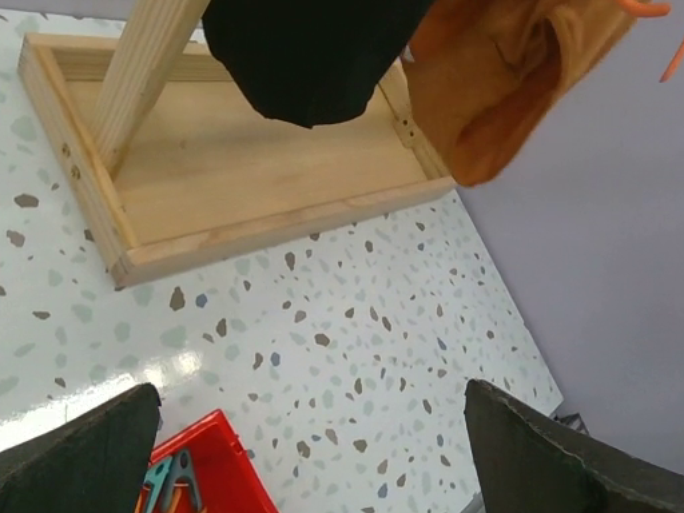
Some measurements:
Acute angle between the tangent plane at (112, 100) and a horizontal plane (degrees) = 89
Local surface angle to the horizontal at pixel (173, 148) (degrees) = 1
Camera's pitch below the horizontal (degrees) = 43
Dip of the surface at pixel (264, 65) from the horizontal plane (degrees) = 86
